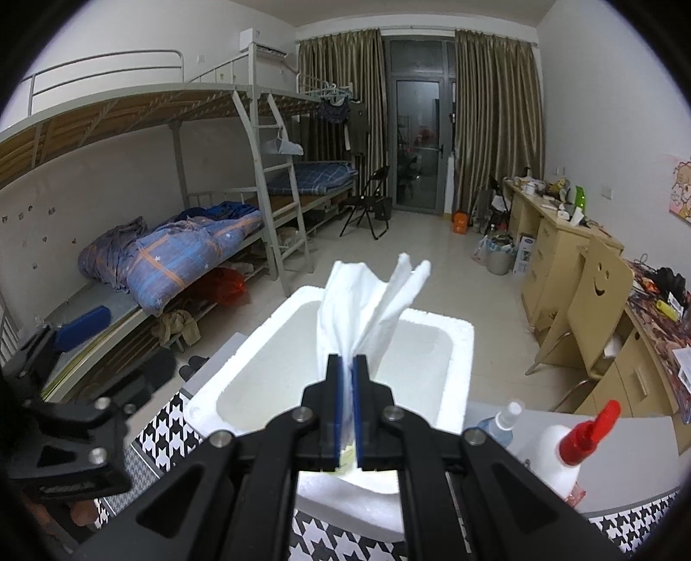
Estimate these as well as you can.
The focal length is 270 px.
<question>closer one? the point at (302, 299) / the point at (526, 256)</question>
<answer>the point at (302, 299)</answer>
<question>Give the depth of the point at (556, 331) relative to the camera. Round it. Write numbers in words.</question>
<answer>one hundred four centimetres</answer>
<question>Which is farther from the spot the photo was taken from, the point at (329, 241) or the point at (353, 278)?</question>
<answer>the point at (329, 241)</answer>
<question>how far away is the point at (236, 304) from the camera in this shot
Round it. Write numbers in words.</question>
<answer>one hundred eighty centimetres</answer>
<question>please estimate depth for the point at (157, 460)
Round it. Write numbers in words.</question>
<answer>twenty-three centimetres</answer>
<question>How far is the point at (329, 241) located from the point at (236, 304)? Round it. Write numbers in words.</question>
<answer>one hundred twenty-seven centimetres</answer>
